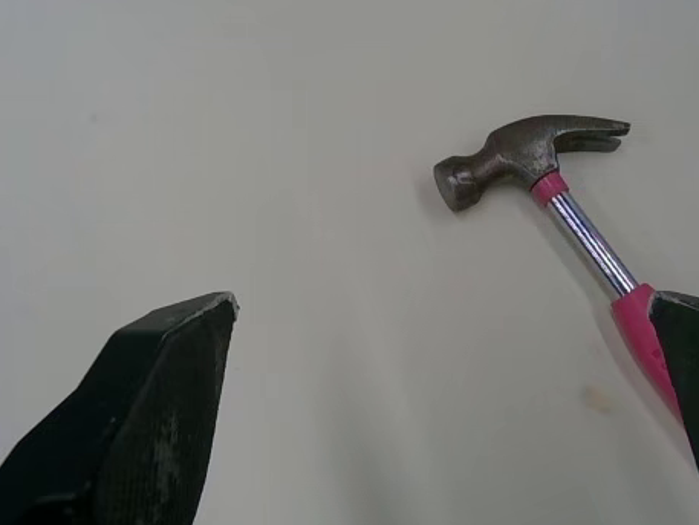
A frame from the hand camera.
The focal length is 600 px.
The estimated depth of the spot at pixel <314, 32> from the camera is 0.271 meters.
The vector from the spot at pixel <543, 484> to the spot at pixel <146, 429> has a length of 0.164 meters.
In this photo, of the spot at pixel <146, 429> and the spot at pixel <237, 155>, the one closer to the camera is the spot at pixel <146, 429>.
In camera coordinates, the spot at pixel <614, 438> has a depth of 0.197 meters.
The spot at pixel <326, 297> sits 0.229 meters from the camera.
As far as I can tell, the spot at pixel <143, 245> is 0.247 meters from the camera.
The depth of the spot at pixel <543, 484> is 0.196 meters.
Measured in 3D, the distance from the spot at pixel <614, 438> to the spot at pixel <237, 155> is 0.180 meters.
